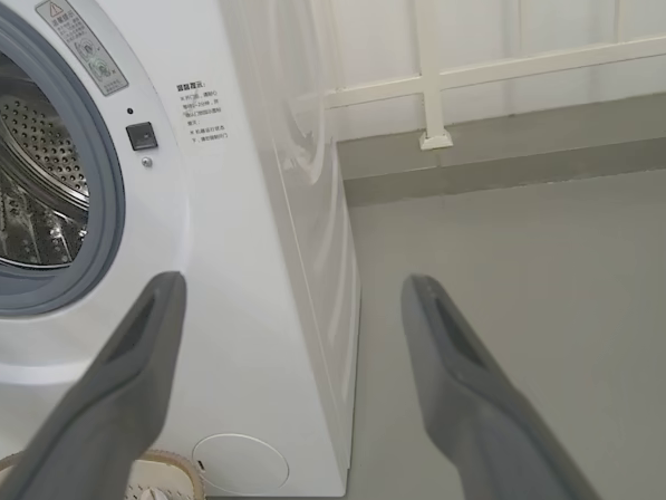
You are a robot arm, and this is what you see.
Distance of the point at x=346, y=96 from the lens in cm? 129.1
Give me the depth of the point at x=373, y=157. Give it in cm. 133.5
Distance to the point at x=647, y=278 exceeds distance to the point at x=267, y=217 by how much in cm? 46.8
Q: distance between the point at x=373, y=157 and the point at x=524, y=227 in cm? 39.9
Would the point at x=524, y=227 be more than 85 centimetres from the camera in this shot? yes
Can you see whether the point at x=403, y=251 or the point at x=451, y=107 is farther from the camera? point at x=451, y=107
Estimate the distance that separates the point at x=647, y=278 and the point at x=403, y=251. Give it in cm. 40.5
